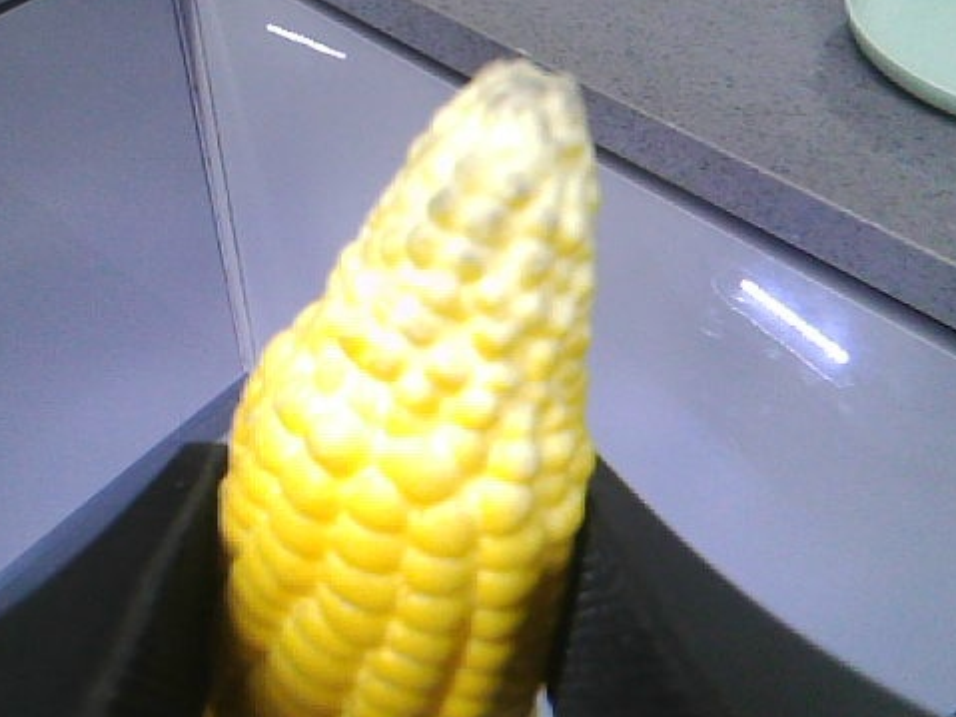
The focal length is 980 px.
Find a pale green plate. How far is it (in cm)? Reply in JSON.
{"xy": [939, 2], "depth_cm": 66.5}
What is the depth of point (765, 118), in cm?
59.9
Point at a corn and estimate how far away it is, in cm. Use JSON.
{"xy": [402, 496], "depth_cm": 9.1}
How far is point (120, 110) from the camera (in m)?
0.937
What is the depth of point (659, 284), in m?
0.689
